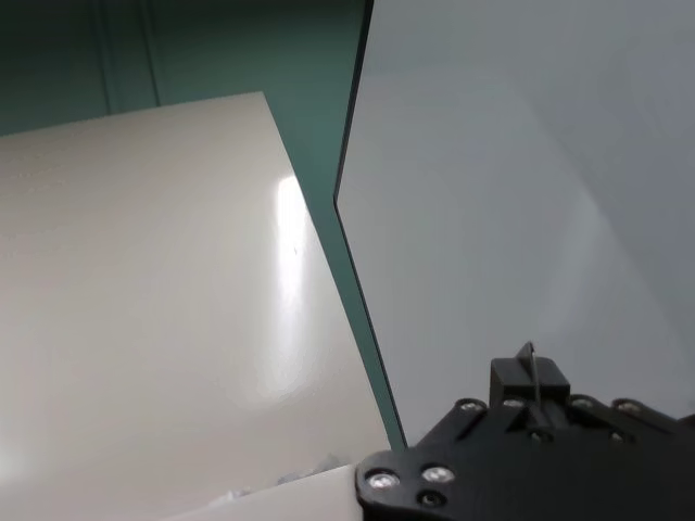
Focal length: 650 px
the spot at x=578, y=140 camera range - 1.2 ft
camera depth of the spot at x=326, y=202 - 6.4 ft
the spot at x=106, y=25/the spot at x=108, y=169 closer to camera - the spot at x=108, y=169
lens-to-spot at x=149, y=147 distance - 6.1 ft
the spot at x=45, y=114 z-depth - 6.3 ft
